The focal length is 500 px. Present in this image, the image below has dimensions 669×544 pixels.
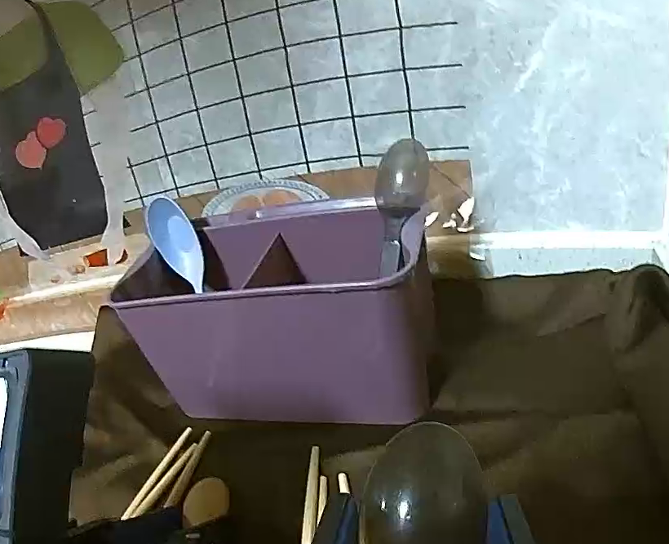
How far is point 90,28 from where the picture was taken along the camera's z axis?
1.181ft

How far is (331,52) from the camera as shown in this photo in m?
0.334

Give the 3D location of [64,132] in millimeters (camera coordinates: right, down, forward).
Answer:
(-257, -142, 416)

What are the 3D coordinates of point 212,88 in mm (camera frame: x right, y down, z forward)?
(-98, -145, 368)

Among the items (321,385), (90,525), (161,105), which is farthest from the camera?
(161,105)

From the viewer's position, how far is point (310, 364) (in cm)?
27.0

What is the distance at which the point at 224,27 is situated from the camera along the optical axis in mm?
341

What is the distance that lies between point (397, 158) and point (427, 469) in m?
0.207

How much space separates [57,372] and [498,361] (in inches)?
9.91

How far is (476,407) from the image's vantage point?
0.899 feet

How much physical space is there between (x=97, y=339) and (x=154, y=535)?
0.246 m

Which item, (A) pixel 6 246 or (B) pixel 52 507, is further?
(A) pixel 6 246

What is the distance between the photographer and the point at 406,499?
0.105 metres

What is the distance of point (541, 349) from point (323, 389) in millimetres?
141

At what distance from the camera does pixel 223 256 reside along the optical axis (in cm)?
34.1

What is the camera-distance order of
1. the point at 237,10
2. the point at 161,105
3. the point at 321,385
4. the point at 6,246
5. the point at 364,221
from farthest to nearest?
1. the point at 6,246
2. the point at 161,105
3. the point at 237,10
4. the point at 364,221
5. the point at 321,385

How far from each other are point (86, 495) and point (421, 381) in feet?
0.764

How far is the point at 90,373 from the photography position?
0.502 feet

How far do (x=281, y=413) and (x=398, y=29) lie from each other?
0.864 feet

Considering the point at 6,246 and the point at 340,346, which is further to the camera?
the point at 6,246

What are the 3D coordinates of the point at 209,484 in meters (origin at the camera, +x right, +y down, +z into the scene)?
(-0.077, 0.119, 0.269)

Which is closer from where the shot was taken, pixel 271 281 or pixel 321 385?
pixel 321 385

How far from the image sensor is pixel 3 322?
1.824 ft
